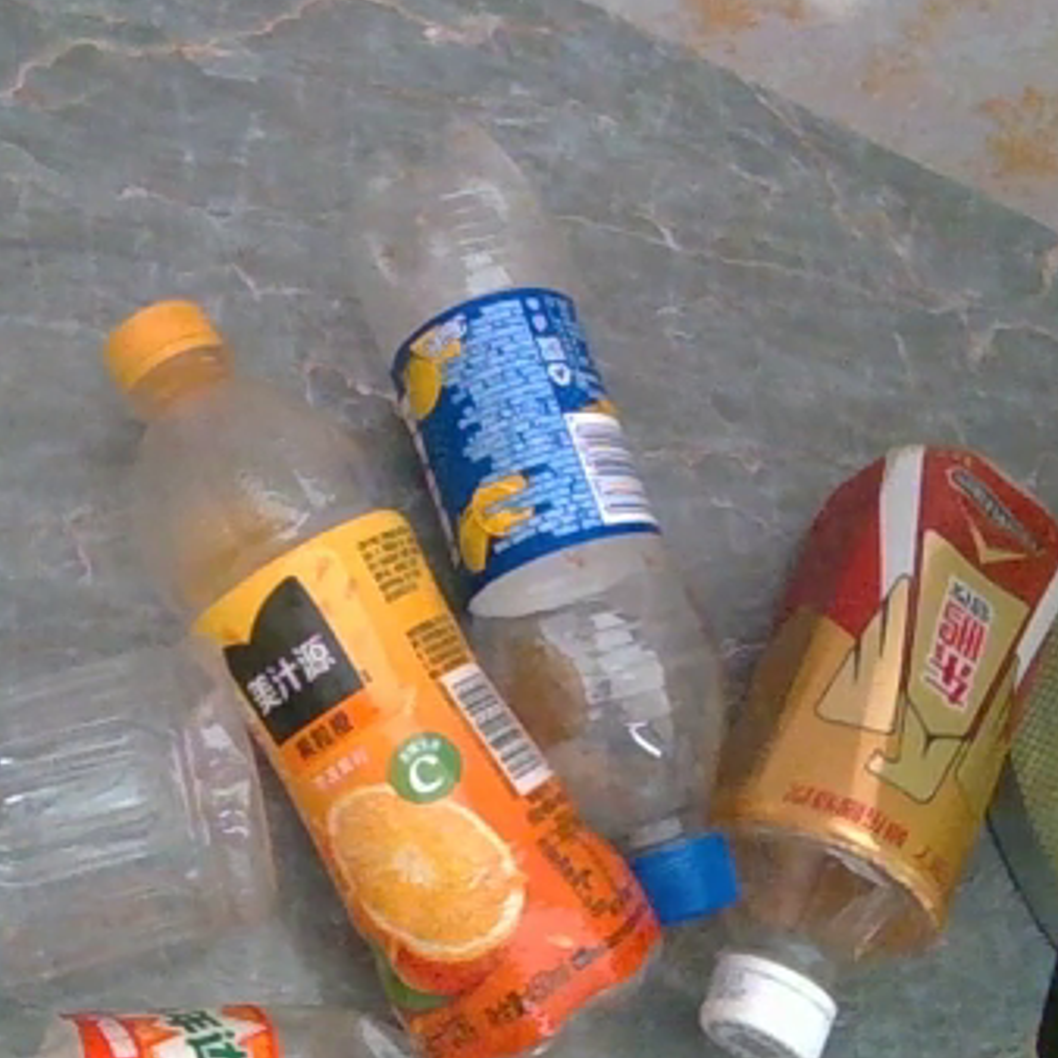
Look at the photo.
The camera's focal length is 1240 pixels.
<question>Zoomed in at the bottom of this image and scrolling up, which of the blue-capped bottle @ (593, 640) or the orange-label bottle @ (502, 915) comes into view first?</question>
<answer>the orange-label bottle</answer>
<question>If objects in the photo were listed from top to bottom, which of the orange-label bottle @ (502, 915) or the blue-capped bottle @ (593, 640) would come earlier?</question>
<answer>the blue-capped bottle</answer>
